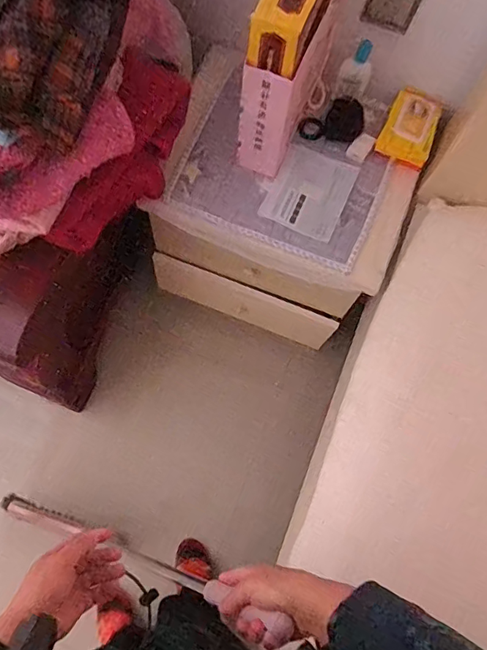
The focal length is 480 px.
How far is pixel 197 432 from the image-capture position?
146.7 cm

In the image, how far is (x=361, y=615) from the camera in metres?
0.382

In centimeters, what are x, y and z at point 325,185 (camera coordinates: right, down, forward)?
(15.5, -26.4, 96.6)

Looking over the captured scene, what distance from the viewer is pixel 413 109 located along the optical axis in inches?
38.94

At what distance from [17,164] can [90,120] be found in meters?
0.124

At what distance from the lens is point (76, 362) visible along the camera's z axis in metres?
1.103

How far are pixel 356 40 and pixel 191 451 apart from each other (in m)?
1.117

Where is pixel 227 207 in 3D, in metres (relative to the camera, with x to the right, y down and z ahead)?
(-0.033, -0.219, 0.936)

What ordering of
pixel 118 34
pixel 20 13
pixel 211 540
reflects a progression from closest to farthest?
pixel 20 13 < pixel 118 34 < pixel 211 540

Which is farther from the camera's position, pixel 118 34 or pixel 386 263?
pixel 386 263

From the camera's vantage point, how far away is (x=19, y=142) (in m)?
0.644

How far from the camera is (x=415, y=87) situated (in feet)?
3.304

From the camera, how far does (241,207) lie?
3.084 feet

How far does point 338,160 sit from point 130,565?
100.5cm

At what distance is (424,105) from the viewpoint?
0.995 m

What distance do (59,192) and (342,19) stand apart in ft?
1.931

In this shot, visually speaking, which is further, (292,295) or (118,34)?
(292,295)

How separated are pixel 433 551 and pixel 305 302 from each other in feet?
1.698

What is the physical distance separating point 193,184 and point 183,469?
2.984 feet

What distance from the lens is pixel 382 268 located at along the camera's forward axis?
94.4cm

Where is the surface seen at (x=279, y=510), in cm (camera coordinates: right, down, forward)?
(9.7, 50.3, 125.9)

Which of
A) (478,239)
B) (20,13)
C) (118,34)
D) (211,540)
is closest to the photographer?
(20,13)
